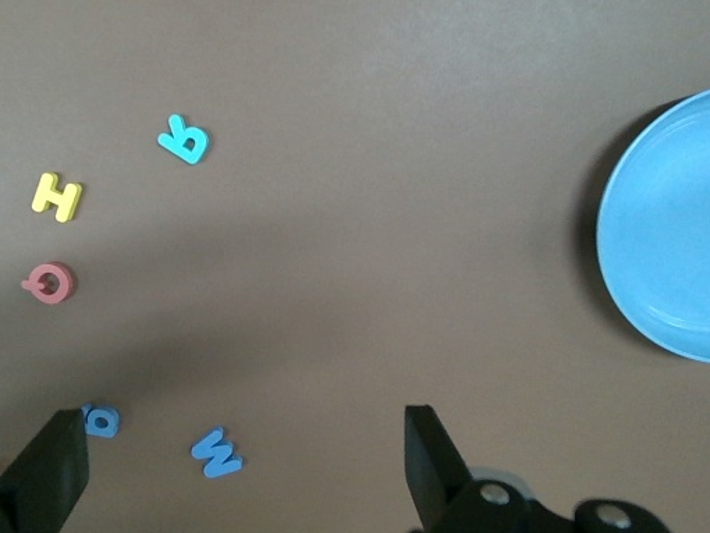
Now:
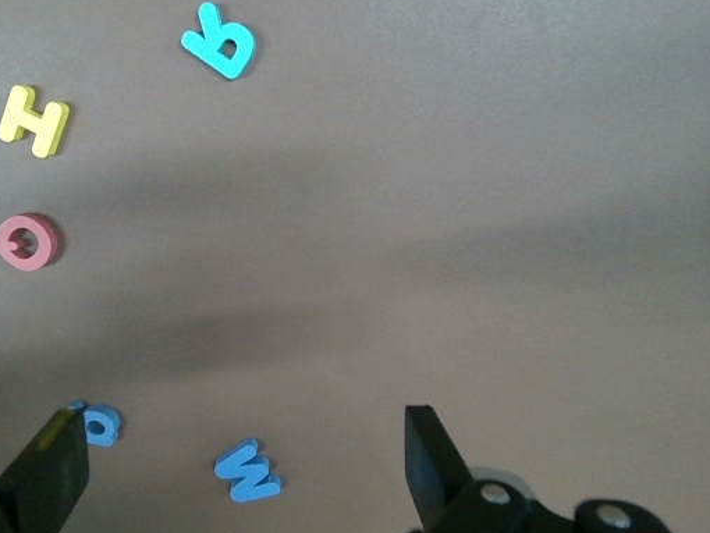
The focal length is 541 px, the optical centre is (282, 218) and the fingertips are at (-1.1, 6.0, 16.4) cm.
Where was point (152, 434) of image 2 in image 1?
[144, 426]
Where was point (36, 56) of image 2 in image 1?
[59, 152]
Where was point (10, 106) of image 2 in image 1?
[40, 187]
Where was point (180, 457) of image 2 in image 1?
[165, 443]
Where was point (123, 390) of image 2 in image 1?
[123, 394]
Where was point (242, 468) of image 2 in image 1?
[212, 449]
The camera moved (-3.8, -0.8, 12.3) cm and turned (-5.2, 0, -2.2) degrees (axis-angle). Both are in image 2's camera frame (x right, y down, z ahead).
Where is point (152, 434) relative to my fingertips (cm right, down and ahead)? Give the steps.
Match in image 1: (144, 426)
Lens distortion: small
With the camera's turn undone = (144, 426) rotated by (5.2, 0, 2.2) degrees = (141, 366)
Parallax in y = 366 - 434 = -68 px
Pixels from centre = 366 - 218 = 148 px
Depth = (focal length × move down - pixels from centre × move ahead) / parallax = (541 × (-0.8) - 148 × 12.3) / (-68) = (-432.8 - 1820.4) / (-68) = -2253.2 / (-68) = 33.1 cm
Right of the camera ≈ -8.0 cm
Down from the camera ≈ 13.4 cm
From the fingertips = (right, down, depth) - fingertips = (-8.0, 13.4, 33.1) - (-1.1, 6.0, 16.4) = (-6.9, 7.4, 16.7) cm
Between the fingers? no
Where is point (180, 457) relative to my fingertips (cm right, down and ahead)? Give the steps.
Match in image 1: (165, 443)
Lens distortion: small
With the camera's turn undone = (165, 443) rotated by (5.2, 0, 2.2) degrees = (161, 383)
Parallax in y = 383 - 457 = -74 px
Pixels from centre = 383 - 218 = 165 px
Depth = (focal length × move down - pixels from centre × move ahead) / parallax = (541 × (-0.8) - 165 × 12.3) / (-74) = (-432.8 - 2029.5) / (-74) = -2462.3 / (-74) = 33.3 cm
Right of the camera ≈ -6.4 cm
Down from the camera ≈ 14.8 cm
From the fingertips = (right, down, depth) - fingertips = (-6.4, 14.8, 33.3) - (-1.1, 6.0, 16.4) = (-5.3, 8.8, 16.9) cm
Between the fingers? no
